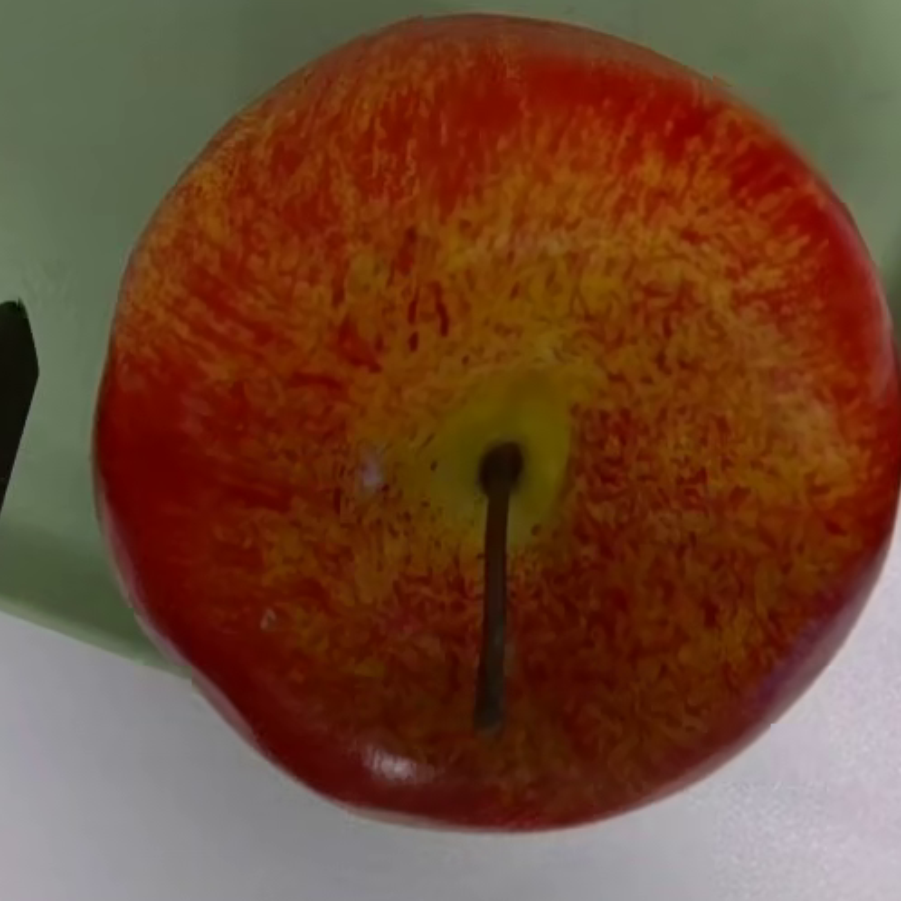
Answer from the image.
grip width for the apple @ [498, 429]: 6.9 centimeters
